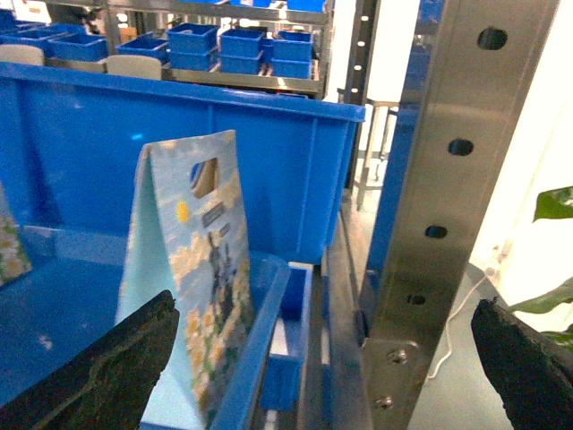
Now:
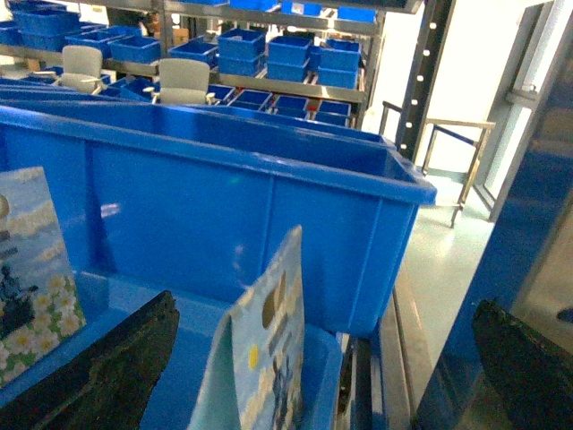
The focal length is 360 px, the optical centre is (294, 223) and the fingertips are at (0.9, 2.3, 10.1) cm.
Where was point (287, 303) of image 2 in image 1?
[223, 194]
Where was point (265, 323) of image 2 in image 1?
[195, 194]
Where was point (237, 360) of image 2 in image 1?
[161, 198]
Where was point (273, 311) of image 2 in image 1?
[205, 188]
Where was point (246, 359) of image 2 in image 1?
[173, 207]
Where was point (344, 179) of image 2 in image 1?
[278, 102]
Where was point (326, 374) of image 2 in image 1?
[273, 286]
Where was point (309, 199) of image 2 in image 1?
[248, 126]
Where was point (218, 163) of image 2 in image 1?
[156, 96]
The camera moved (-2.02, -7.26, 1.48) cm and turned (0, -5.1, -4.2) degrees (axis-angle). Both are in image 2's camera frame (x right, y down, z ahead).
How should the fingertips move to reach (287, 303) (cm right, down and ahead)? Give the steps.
In image 1: (223, 194)
Lens distortion: small
Without the rotation = (223, 194) rotated by (0, 5.1, 4.2) degrees = (258, 190)
Parallax in y = 190 - 303 = -113 px
Pixels from centre = 190 - 223 = -33 px
Depth = (focal length · move down - pixels from centre · move ahead) / parallax = (360 · (-7.26) - (-33) · 1.48) / (-113) = (-2613.6 - (-48.84)) / (-113) = -2564.76 / (-113) = 22.7 cm
Right of the camera = (x - centre x) · depth / focal length = (287 - 294) · 22.7 / 360 = -0.4 cm
Down from the camera = (y - centre y) · depth / focal length = (303 - 223) · 22.7 / 360 = 5.0 cm
Offset = (right, down, depth) - fingertips = (-0.4, 5.0, 22.7) - (0.9, 2.3, 10.1) = (-1.3, 2.7, 12.6) cm
Would closing now pinch that exact spot? no
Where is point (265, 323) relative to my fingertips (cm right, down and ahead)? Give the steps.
In image 1: (195, 194)
Lens distortion: small
Without the rotation = (195, 194) rotated by (0, 5.1, 4.2) degrees = (231, 189)
Parallax in y = 189 - 323 = -134 px
Pixels from centre = 189 - 223 = -34 px
Depth = (focal length · move down - pixels from centre · move ahead) / parallax = (360 · (-7.26) - (-34) · 1.48) / (-134) = (-2613.6 - (-50.32)) / (-134) = -2563.28 / (-134) = 19.1 cm
Right of the camera = (x - centre x) · depth / focal length = (265 - 294) · 19.1 / 360 = -1.5 cm
Down from the camera = (y - centre y) · depth / focal length = (323 - 223) · 19.1 / 360 = 5.3 cm
Offset = (right, down, depth) - fingertips = (-1.5, 5.3, 19.1) - (0.9, 2.3, 10.1) = (-2.4, 3.0, 9.0) cm
Would closing now pinch that exact spot? no
